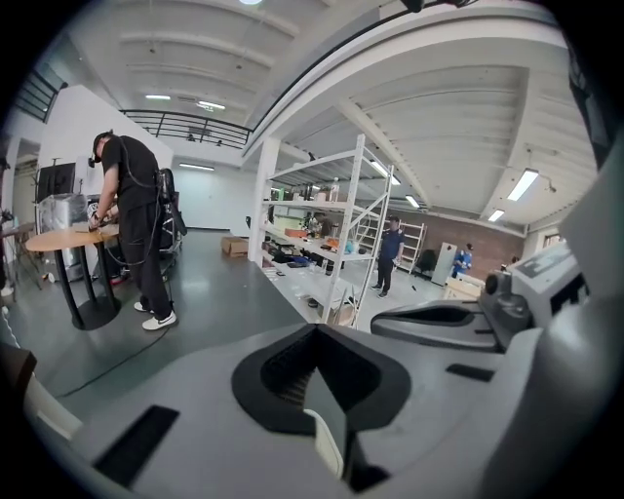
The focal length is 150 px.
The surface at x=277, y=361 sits 7.0 centimeters from the camera.
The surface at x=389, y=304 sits 271.5 centimeters from the camera.
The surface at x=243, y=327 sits 111.1 centimeters from the camera.
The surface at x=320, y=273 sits 193.5 centimeters from the camera.
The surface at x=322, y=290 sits 147.2 centimeters from the camera.
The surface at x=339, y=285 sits 168.2 centimeters from the camera.
